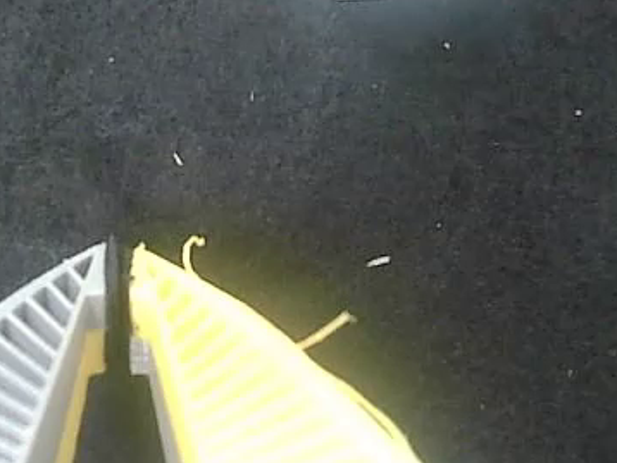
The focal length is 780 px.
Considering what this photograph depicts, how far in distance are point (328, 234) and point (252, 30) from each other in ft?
0.129

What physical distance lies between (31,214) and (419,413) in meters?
0.076

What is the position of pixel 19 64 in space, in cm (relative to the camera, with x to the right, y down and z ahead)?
(-5.1, -2.9, 13.1)

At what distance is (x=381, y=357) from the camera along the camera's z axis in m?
0.145

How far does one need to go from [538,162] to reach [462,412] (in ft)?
0.153

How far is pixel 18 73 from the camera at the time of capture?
0.430ft

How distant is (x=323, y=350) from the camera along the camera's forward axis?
0.143m

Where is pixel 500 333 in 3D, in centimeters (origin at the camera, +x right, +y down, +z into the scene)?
(3.3, 1.8, 14.9)

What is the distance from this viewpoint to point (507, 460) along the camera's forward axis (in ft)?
0.490

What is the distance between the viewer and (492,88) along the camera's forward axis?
0.147 m

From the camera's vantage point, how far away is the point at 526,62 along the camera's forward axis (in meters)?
0.149

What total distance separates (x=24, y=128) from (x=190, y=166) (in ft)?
0.099

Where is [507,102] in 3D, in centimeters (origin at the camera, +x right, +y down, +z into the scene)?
(3.6, -2.4, 14.8)

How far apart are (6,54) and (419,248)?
0.081m

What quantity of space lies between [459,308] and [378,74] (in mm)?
44

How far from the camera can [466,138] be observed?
0.147m

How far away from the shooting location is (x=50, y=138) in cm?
13.3

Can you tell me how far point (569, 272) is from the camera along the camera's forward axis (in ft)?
0.495
